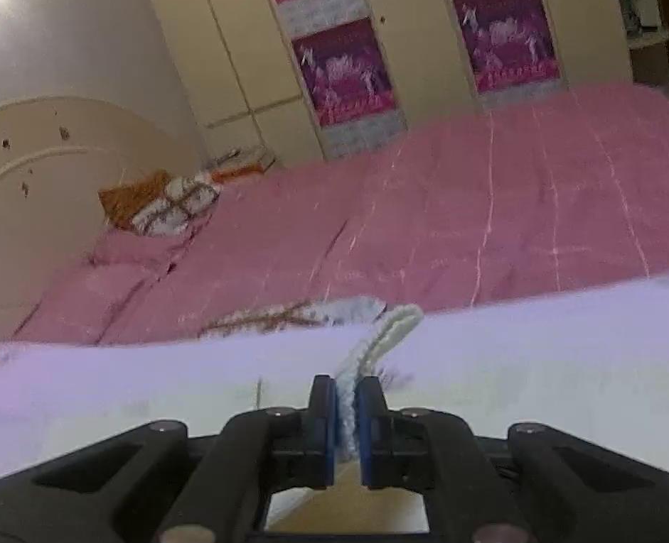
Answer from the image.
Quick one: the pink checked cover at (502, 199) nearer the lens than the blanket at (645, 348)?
no
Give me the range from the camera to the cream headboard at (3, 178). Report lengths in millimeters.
1453 mm
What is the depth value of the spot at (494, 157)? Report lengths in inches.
56.4 in
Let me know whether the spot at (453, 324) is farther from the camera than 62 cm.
no
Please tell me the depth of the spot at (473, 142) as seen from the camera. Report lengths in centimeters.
160.5 cm
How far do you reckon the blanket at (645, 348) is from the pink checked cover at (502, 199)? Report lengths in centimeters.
94.8 cm
